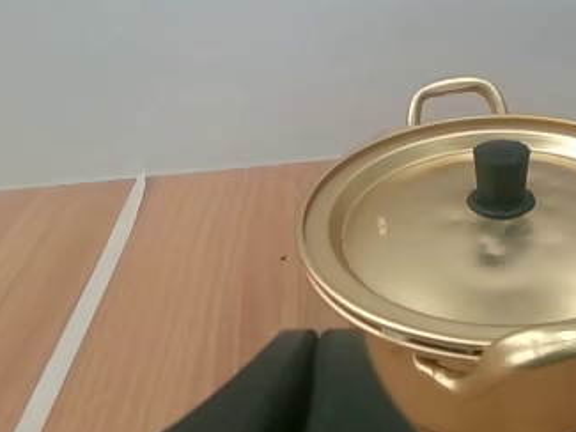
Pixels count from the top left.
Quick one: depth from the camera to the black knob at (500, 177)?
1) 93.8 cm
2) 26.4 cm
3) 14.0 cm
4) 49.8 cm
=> 2)
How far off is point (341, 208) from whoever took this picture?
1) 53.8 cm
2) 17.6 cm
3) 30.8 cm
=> 3)
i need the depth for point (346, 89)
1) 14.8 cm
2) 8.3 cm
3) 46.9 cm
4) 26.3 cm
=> 3)
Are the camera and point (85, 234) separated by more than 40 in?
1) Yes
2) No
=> 2)
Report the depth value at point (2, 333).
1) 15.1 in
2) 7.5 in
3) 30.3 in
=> 1)
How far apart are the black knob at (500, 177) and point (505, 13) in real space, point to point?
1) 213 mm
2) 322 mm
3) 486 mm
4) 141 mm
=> 1)
